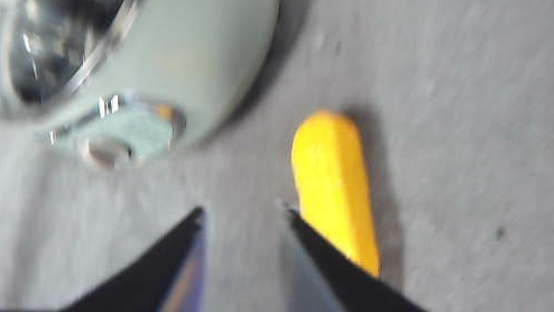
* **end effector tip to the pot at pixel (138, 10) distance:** 0.21 m.
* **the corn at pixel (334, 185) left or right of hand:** Right.
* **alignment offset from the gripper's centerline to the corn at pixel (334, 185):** 0.05 m right, then 0.07 m down.
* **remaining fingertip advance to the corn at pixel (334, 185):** 0.15 m.
